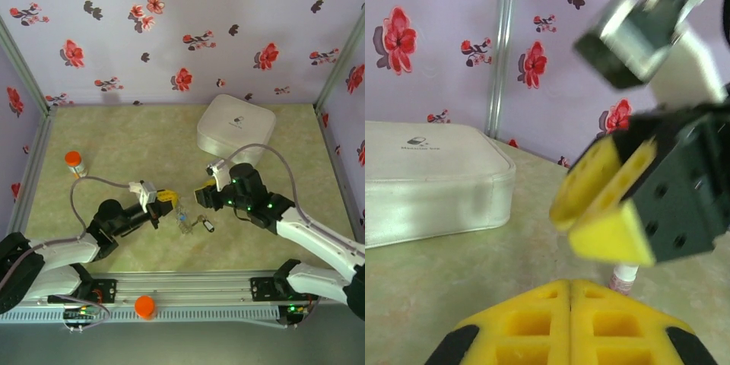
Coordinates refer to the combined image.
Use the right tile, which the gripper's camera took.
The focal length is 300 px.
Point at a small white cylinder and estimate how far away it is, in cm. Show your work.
Location: (626, 276)
Edges: (611, 275), (633, 281)
Size in pixels = sqrt((633 - 611)**2 + (281 - 275)**2) = 23 px
Actual size ~ 2.8 cm
Distance from the camera = focal length * actual size / size in pixels = 300 * 2.8 / 23 = 36.5 cm
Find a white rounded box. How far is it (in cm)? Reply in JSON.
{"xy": [408, 183], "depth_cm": 35.8}
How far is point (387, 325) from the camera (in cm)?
28.2
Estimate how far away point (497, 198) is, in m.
0.44
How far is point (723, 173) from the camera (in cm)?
14.5
